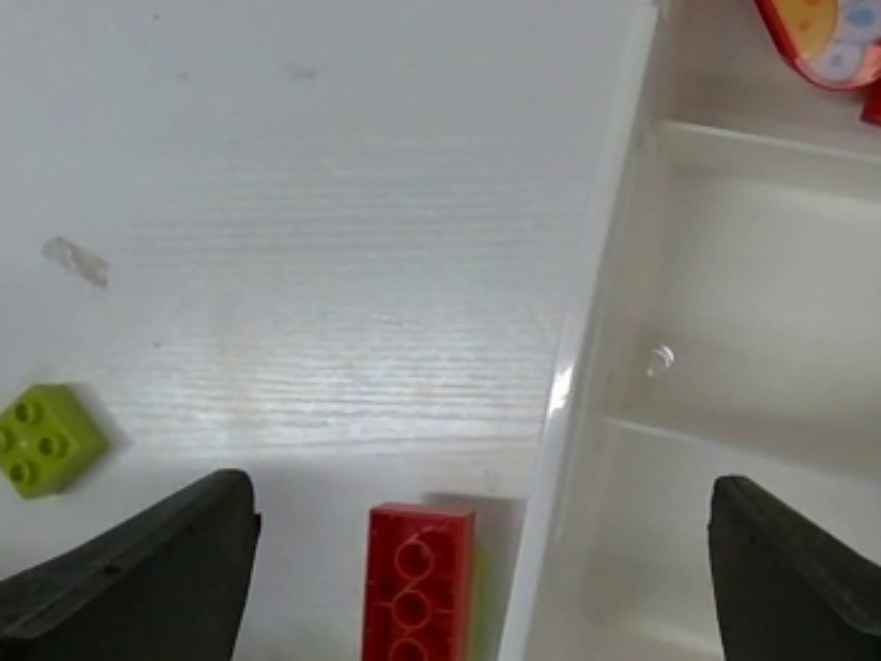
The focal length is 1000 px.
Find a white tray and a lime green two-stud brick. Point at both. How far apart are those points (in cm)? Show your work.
White tray: at (867, 320), depth: about 33.2 cm
Lime green two-stud brick: at (46, 439), depth: about 36.9 cm
Offset across the image: about 29.6 cm
Depth offset = 36.9 - 33.2 = 3.7 cm
Straight-line distance = sqrt(offset across the image^2 + depth offset^2) = sqrt(29.6^2 + 3.7^2) = 29.8 cm
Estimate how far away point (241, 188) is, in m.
0.38
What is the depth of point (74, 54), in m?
0.39
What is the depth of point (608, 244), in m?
0.26
